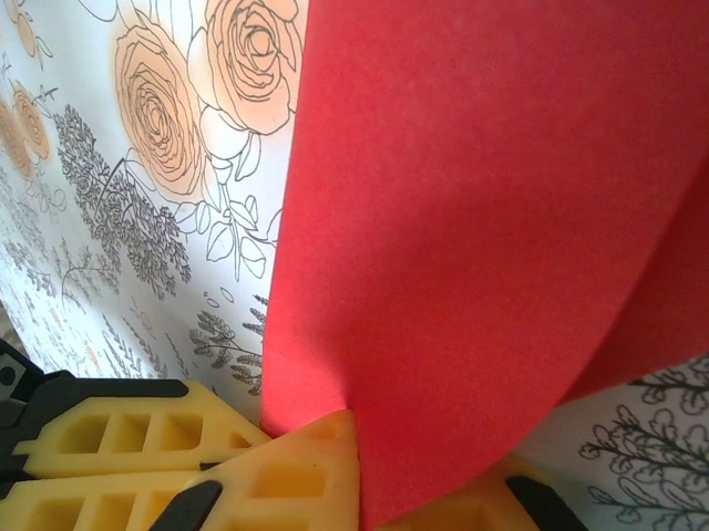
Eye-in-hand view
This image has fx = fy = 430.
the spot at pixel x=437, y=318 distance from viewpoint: 62 millimeters
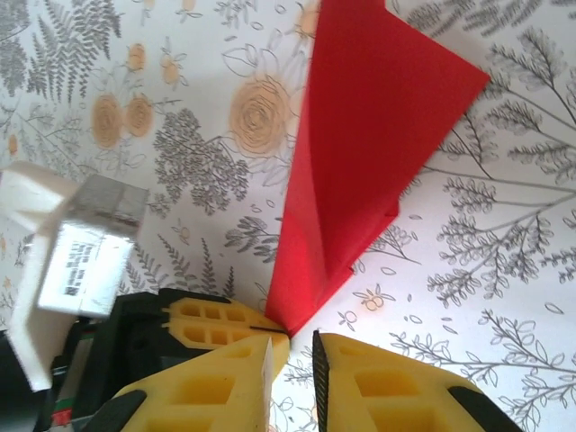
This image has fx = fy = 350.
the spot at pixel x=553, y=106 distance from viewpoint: 121 millimeters
